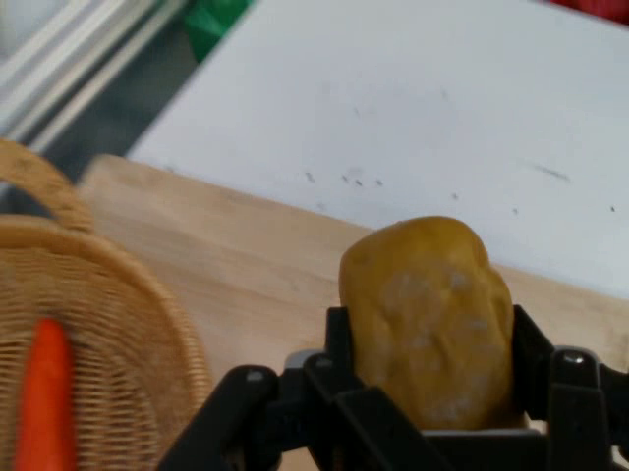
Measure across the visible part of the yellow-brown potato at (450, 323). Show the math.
Physical span ≈ 4.4 cm
Edge pixels: (352, 332), (512, 318)
Apparent span = √((512 - 352)² + (332 - 318)²) = 161 px
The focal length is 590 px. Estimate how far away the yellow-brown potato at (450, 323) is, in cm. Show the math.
Distance = focal length × physical span / apparent span = 590 × 4.4 / 161 = 16.1 cm
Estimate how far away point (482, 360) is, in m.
0.153
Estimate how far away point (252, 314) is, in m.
0.382
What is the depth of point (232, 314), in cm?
38.3
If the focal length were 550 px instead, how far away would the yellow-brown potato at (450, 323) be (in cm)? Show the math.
Distance = focal length × physical span / apparent span = 550 × 4.4 / 161 = 15.0 cm
